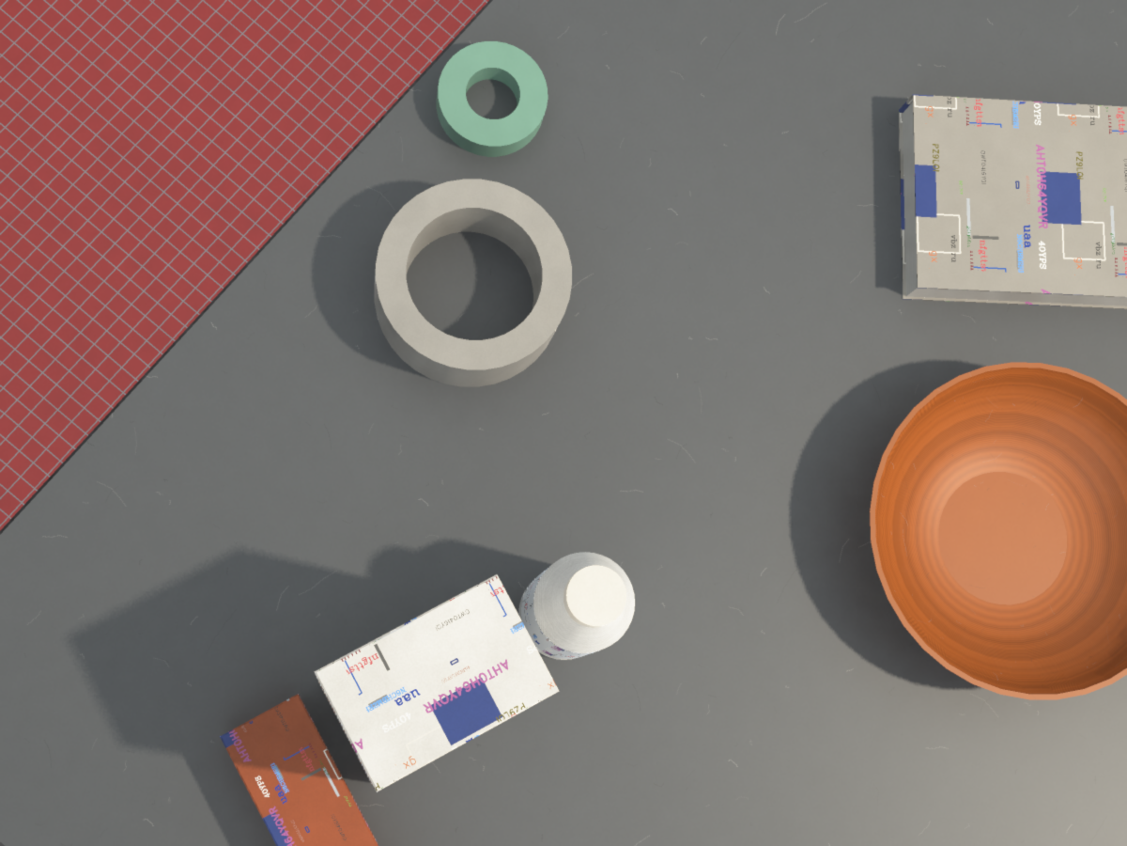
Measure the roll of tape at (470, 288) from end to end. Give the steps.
Actual span ~ 11.6 cm
Edge pixels: (455, 384), (489, 180)
Apparent span = sqrt((489 - 455)**2 + (384 - 180)**2) = 207 px
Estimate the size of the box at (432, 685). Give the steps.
Actual span ~ 9.5 cm
Edge pixels: (345, 732), (528, 634)
Apparent span = sqrt((528 - 345)**2 + (732 - 634)**2) = 208 px
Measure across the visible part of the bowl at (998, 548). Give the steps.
Actual span ~ 18.5 cm
Edge pixels: (998, 365), (998, 693)
Apparent span = 693 - 365 = 328 px
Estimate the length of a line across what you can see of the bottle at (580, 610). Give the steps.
Actual span ~ 5.0 cm
Edge pixels: (555, 562), (601, 648)
Apparent span = sqrt((601 - 555)**2 + (648 - 562)**2) = 98 px
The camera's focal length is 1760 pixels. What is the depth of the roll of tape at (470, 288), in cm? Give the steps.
Depth = focal length * actual span / apparent span = 1760 * 11.6 / 207 = 98.6 cm
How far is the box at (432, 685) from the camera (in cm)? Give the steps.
Depth = focal length * actual span / apparent span = 1760 * 9.5 / 208 = 80.4 cm
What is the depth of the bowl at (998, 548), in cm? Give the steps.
Depth = focal length * actual span / apparent span = 1760 * 18.5 / 328 = 99.3 cm
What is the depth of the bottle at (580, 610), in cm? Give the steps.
Depth = focal length * actual span / apparent span = 1760 * 5.0 / 98 = 89.8 cm
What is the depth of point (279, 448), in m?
0.99
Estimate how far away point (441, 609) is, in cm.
82.0
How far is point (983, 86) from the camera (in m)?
1.09
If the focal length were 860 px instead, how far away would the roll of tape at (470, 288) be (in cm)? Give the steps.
Depth = focal length * actual span / apparent span = 860 * 11.6 / 207 = 48.2 cm
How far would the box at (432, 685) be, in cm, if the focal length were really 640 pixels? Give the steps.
Depth = focal length * actual span / apparent span = 640 * 9.5 / 208 = 29.2 cm
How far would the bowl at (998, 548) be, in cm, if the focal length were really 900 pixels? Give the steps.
Depth = focal length * actual span / apparent span = 900 * 18.5 / 328 = 50.8 cm
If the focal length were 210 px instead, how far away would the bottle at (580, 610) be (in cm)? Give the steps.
Depth = focal length * actual span / apparent span = 210 * 5.0 / 98 = 10.7 cm
